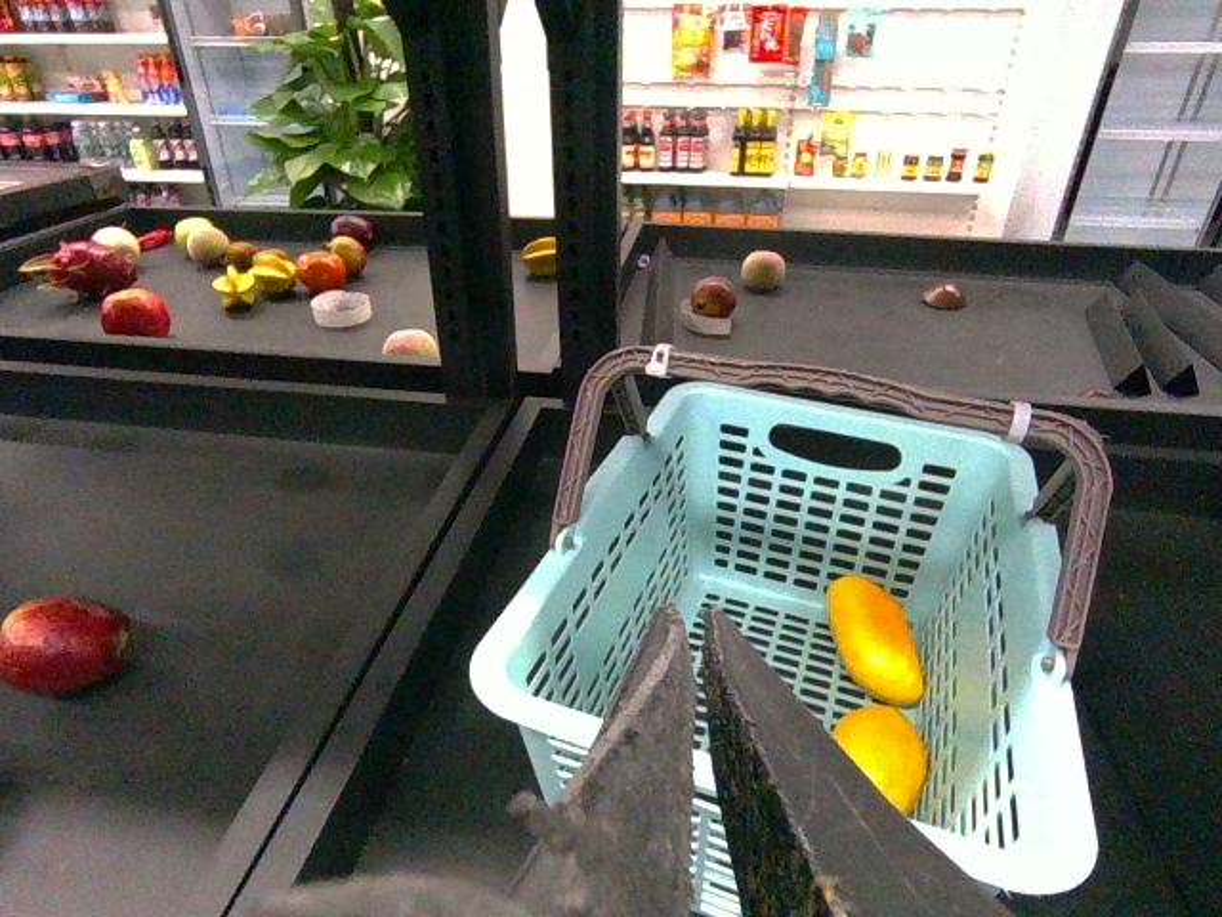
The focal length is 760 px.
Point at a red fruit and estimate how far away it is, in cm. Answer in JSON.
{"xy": [62, 646], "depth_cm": 57.8}
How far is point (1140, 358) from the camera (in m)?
1.105
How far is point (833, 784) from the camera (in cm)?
6.9
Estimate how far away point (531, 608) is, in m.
0.422
